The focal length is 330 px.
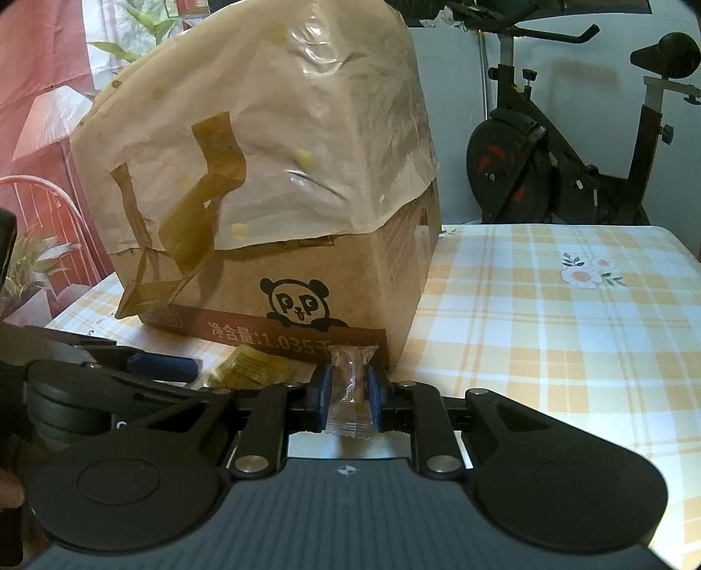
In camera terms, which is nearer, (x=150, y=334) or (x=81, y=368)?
(x=81, y=368)

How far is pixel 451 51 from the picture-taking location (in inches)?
44.33

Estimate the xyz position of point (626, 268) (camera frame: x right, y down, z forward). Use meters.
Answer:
(0.248, -0.019, 0.212)

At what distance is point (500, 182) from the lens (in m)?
1.134

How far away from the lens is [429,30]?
106.2cm

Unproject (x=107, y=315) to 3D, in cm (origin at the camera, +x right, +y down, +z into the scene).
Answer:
(-33.2, 3.4, 36.1)

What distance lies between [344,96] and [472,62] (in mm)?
1550

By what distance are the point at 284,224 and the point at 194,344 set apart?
169 mm

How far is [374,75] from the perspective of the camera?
0.431 feet

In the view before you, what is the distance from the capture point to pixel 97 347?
15.8 centimetres

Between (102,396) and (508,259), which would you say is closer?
(102,396)

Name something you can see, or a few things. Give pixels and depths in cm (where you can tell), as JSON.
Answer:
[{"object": "box", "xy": [333, 246], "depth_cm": 15.4}, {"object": "table", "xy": [548, 329], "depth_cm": 18.5}, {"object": "small clear-wrapped brown snack", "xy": [349, 386]}, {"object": "exercise bike", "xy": [566, 149], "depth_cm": 80.1}, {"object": "gold packet", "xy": [252, 371], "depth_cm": 21.0}]

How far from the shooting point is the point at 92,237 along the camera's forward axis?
51.6 cm

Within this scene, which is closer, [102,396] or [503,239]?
[102,396]

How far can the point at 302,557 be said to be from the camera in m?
0.034

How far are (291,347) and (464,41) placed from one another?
1595 mm

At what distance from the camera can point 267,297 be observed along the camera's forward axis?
19.3 cm

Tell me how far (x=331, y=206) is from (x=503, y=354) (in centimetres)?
13.2
